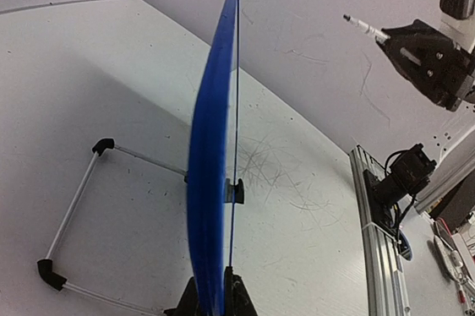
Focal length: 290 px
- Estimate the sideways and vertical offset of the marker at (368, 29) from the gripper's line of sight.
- 5.2 in right and 3.2 in up to line up with the marker at (368, 29).
